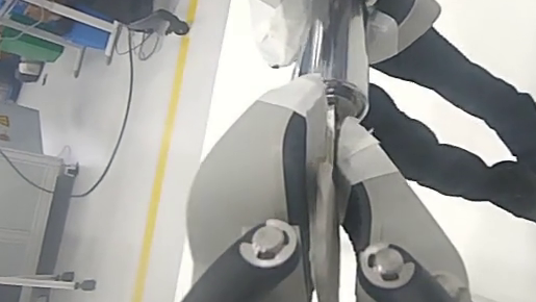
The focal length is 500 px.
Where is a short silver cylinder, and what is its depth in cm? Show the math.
Location: (337, 45)
Edge pixels: (306, 42), (365, 42)
Apparent span = 365 − 306 = 59 px
True span ≈ 1.7 cm
Distance from the camera = focal length × true span / apparent span = 500 × 1.7 / 59 = 14.4 cm
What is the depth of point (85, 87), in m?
3.748
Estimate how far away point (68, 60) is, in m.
4.406
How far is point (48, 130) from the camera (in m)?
4.418
